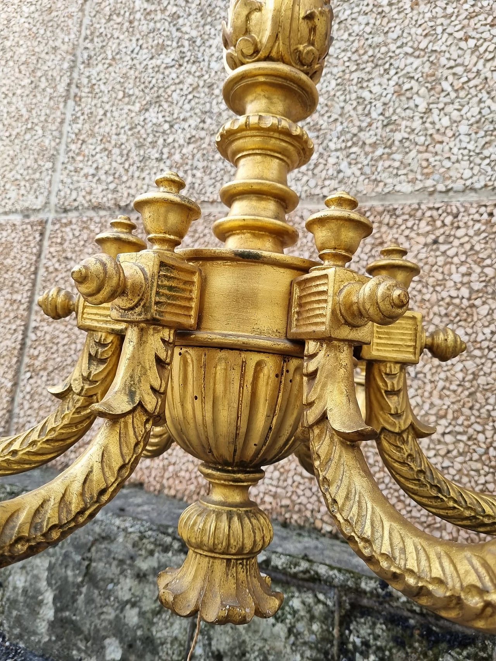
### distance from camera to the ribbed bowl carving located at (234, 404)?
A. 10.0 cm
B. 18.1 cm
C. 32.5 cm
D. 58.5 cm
D.

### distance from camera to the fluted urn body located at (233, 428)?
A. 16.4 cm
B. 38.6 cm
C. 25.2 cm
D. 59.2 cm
D.

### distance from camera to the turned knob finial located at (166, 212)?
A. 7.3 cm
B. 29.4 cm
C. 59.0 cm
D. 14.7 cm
C.

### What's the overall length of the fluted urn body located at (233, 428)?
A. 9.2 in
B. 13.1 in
B.

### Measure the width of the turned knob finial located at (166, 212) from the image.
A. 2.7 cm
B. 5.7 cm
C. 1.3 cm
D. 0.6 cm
B.

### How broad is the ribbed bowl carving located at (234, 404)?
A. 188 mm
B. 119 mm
B.

